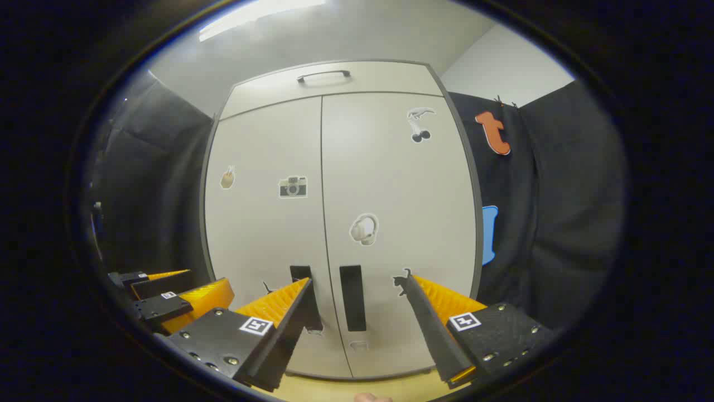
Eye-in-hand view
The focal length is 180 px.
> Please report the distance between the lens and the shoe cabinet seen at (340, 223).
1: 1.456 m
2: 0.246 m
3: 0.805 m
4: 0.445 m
2
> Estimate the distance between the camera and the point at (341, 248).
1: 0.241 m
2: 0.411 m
1
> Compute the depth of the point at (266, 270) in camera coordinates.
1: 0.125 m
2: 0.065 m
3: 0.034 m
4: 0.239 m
4
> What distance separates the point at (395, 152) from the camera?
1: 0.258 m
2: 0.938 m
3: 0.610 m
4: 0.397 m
1
